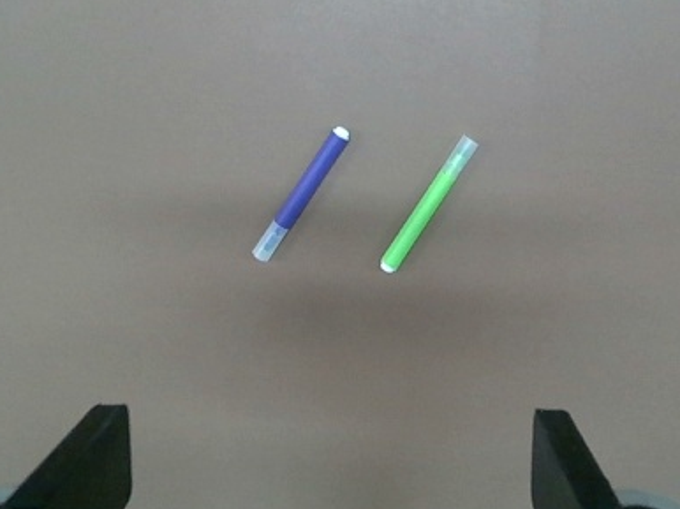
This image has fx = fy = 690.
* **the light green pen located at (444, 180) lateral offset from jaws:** 6.5 cm to the right.
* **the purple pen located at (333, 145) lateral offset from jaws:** 2.6 cm to the left.
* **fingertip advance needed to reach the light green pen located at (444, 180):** 40.4 cm.
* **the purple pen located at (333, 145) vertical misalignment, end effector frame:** 4.4 cm up.
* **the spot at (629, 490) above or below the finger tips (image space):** Below.
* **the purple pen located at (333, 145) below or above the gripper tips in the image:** Above.
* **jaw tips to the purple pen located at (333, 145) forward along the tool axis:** 40.7 cm.
